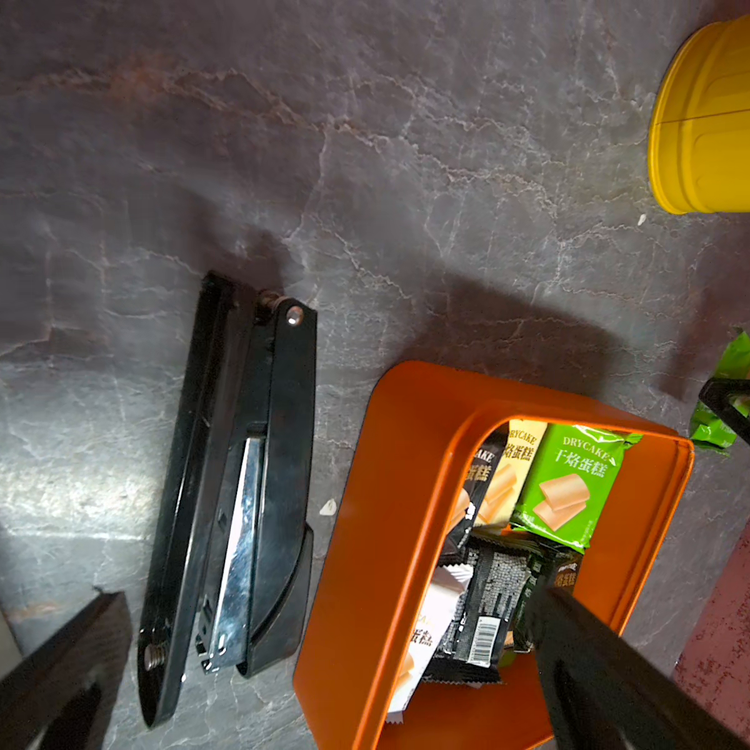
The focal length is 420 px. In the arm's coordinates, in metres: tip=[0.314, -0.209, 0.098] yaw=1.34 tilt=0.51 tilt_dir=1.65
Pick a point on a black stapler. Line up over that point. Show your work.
Black stapler: pixel (248, 494)
Where the gripper would land: (247, 474)
Offset right in the picture ≈ 0.000 m
Offset up in the picture ≈ -0.007 m
Picture right, in the arm's axes = (cos(yaw), sin(yaw)) = (cos(1.34), sin(1.34)) = (0.229, 0.973)
Picture up, in the arm's axes = (-sin(yaw), cos(yaw)) = (-0.973, 0.229)
Move = offset right × picture right + offset up × picture up = 0.000 × (0.229, 0.973) + (-0.007) × (-0.973, 0.229) = (0.007, -0.002) m
New position = tip + move = (0.314, -0.209) + (0.007, -0.002) = (0.321, -0.211) m
Distance to move = √(0.007² + (-0.002)²) = 0.007 m
Already lined up (within 0.02 m)? 0.007 < 0.02, so yes
